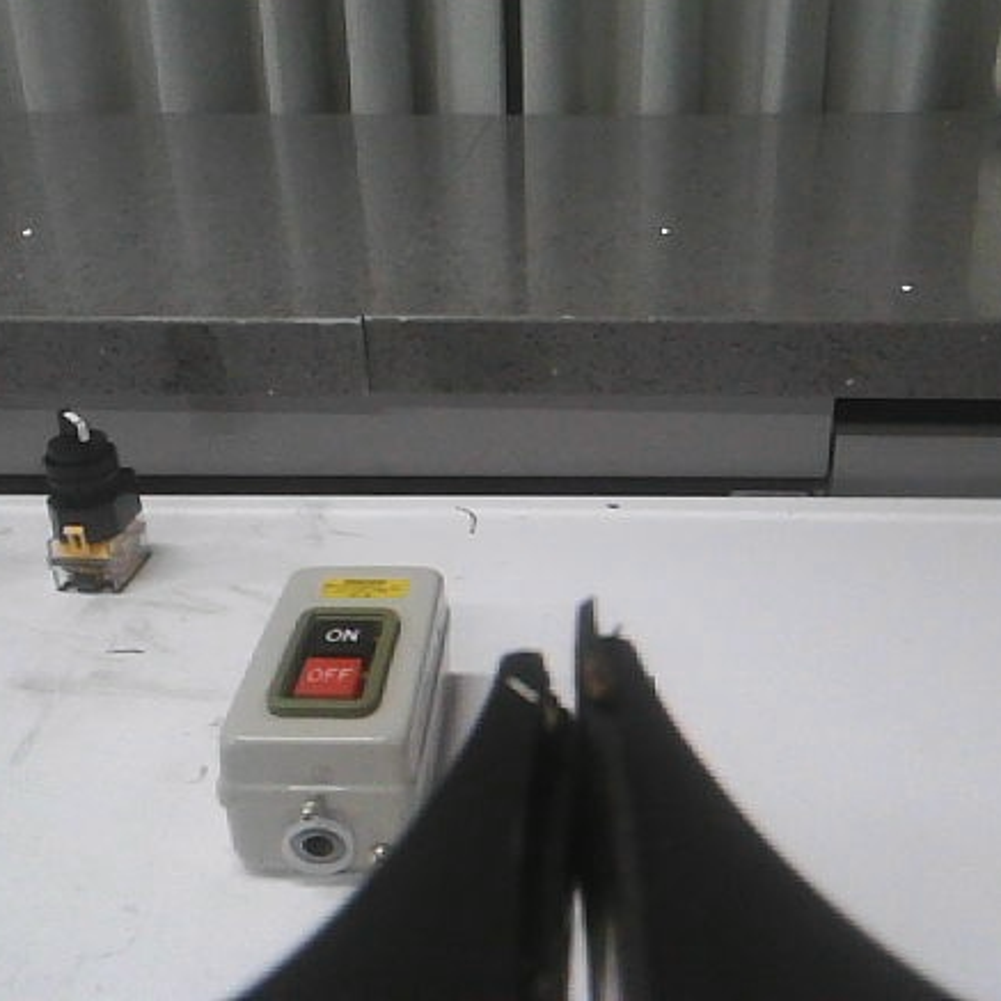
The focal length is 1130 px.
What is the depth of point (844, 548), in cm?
51.2
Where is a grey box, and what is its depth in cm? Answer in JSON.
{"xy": [333, 713], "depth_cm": 32.8}
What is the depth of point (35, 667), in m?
0.436
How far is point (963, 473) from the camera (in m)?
0.558
